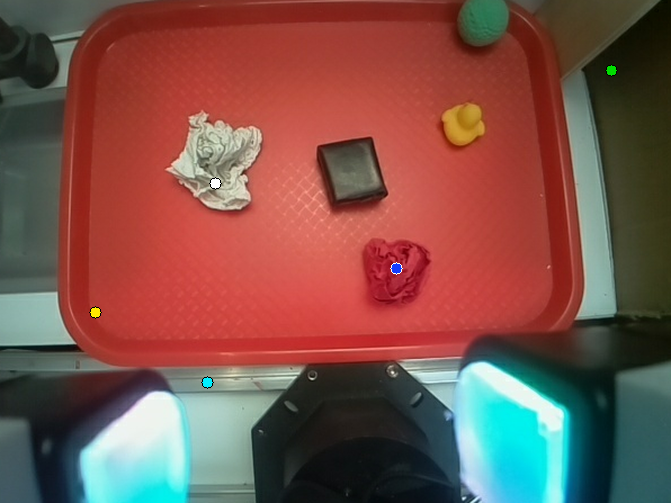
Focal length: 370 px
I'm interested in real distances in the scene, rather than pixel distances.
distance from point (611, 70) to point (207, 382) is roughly 15.7 inches
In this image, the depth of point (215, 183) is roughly 10.7 inches.
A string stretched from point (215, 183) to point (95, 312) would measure 5.2 inches.
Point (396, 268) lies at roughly 10.4 inches from the camera.
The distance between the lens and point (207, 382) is 10.4 inches.
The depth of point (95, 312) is 10.4 inches.
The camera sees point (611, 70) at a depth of 11.2 inches.
